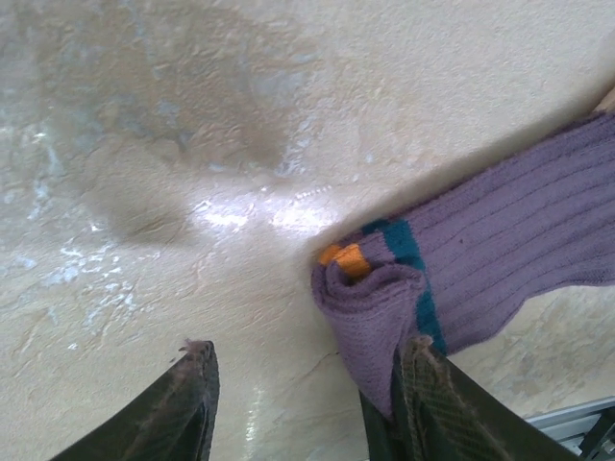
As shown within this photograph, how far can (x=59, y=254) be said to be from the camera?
0.356ft

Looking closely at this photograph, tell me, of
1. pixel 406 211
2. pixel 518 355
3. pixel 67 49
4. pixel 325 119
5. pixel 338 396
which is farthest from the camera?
pixel 518 355

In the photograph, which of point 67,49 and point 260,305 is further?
point 260,305

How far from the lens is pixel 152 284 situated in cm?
12.3

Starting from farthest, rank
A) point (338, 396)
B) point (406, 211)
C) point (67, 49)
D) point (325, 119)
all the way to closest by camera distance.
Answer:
point (338, 396) → point (406, 211) → point (325, 119) → point (67, 49)

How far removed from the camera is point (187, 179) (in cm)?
11.0

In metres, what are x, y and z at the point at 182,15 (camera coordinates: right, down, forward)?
(-0.030, -0.052, 0.091)

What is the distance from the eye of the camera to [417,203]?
0.143 metres

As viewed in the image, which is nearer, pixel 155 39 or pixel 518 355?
pixel 155 39

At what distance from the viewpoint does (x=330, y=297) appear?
0.429ft

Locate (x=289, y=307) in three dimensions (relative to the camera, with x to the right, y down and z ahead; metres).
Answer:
(-0.005, 0.031, 0.147)

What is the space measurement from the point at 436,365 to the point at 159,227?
8.6cm

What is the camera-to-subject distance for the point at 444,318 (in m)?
0.171

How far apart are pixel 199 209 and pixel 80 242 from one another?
3.5 centimetres

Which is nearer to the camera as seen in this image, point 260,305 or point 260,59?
point 260,59

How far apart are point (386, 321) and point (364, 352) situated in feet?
0.048

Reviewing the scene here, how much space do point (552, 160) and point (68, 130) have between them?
0.557ft

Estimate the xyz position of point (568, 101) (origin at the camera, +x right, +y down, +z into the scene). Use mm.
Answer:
(103, -49, 144)

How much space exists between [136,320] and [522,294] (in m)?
0.171

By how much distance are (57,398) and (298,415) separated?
10.3cm

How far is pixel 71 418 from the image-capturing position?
138 millimetres

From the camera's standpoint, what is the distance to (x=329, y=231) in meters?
0.136

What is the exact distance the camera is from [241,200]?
0.119m
